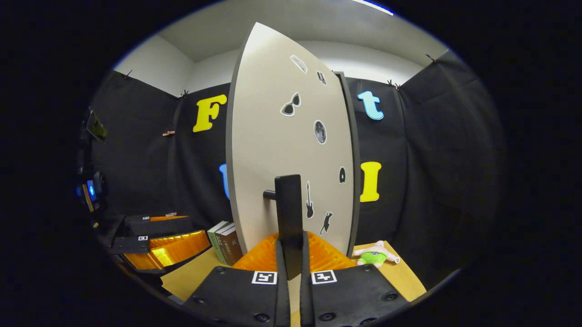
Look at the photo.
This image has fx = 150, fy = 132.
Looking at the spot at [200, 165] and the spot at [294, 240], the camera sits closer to the spot at [294, 240].
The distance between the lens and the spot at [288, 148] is 16.9 cm.
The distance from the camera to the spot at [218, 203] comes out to 77.2 cm.
